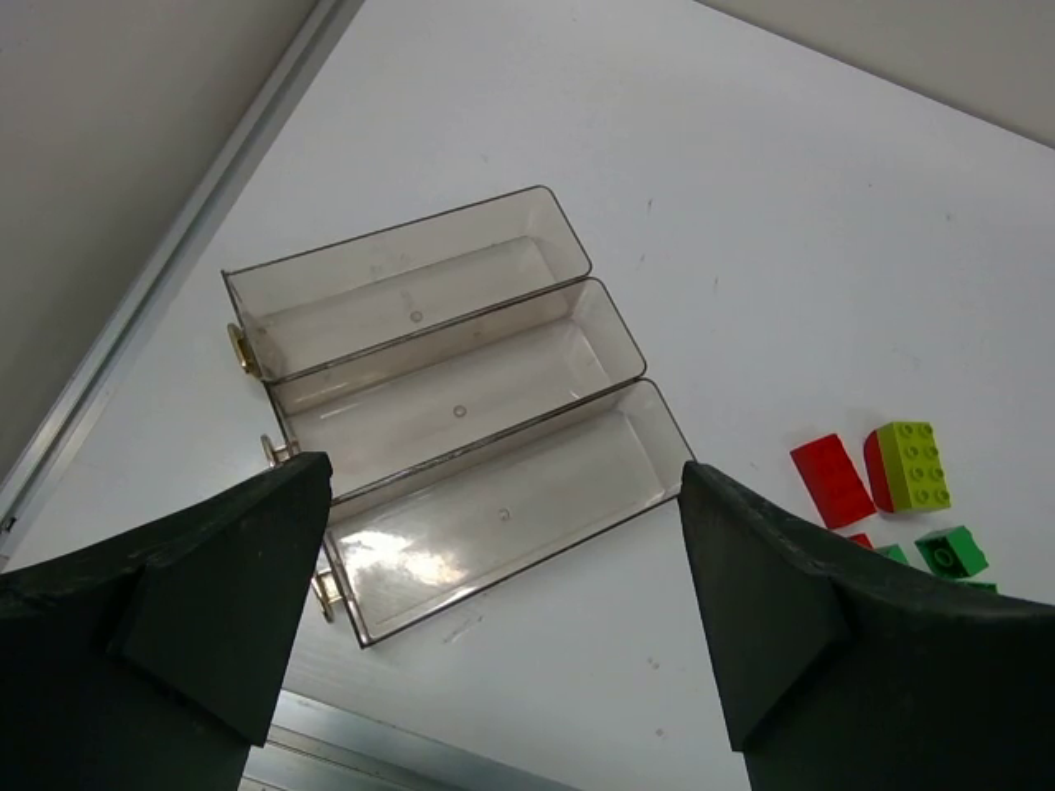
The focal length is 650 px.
[request] Please report the distance between the lens and the small green lego at (950, 552).
[A] 28 in
[B] 18 in
[reply] B
[request] Is the small green lego at (950, 552)'s width under 0.96 in?
[A] Yes
[B] No
[reply] B
[request] would the yellow-green lego at (914, 470) be more than 2 in across
[A] No
[B] Yes
[reply] A
[request] Please tell me the depth of the yellow-green lego at (914, 470) as seen from the camera.
[A] 28 in
[B] 43 in
[C] 18 in
[reply] C
